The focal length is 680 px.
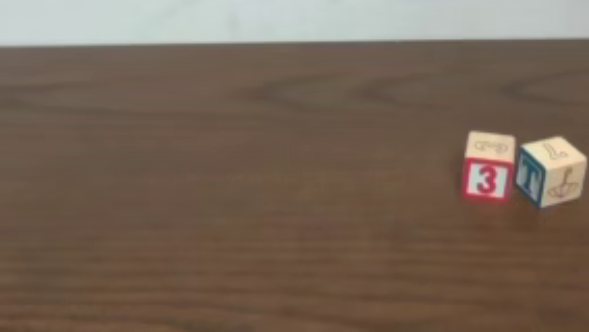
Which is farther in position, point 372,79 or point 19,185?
point 372,79

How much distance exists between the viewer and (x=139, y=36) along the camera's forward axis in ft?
1.993

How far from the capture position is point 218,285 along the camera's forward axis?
1.171 feet

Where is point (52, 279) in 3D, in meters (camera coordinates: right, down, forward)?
(-0.122, 0.058, 0.370)

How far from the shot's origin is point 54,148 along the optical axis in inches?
18.89

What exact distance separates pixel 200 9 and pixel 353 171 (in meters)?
0.240

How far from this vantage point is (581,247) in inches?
14.16

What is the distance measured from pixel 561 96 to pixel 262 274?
0.287 m

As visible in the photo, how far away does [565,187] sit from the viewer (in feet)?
1.260

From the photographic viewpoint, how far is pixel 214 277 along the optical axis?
36.2 cm

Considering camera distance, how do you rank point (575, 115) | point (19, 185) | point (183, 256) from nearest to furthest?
point (183, 256), point (19, 185), point (575, 115)

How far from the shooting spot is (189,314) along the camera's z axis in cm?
34.2

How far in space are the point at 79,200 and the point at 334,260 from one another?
0.537ft

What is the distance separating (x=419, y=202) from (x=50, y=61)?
1.162 ft

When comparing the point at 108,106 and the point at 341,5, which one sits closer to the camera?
the point at 108,106

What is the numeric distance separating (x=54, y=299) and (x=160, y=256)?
54 millimetres

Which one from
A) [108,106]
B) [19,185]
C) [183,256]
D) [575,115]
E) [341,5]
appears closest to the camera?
[183,256]

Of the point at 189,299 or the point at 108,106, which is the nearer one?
the point at 189,299

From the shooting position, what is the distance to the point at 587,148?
0.441 metres

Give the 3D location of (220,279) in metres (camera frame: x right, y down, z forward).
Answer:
(-0.037, 0.059, 0.361)

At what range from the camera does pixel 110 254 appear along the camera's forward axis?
38.4 cm

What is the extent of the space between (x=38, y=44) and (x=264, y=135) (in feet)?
0.838

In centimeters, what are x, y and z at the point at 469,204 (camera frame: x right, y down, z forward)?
(10.6, 2.3, 39.9)
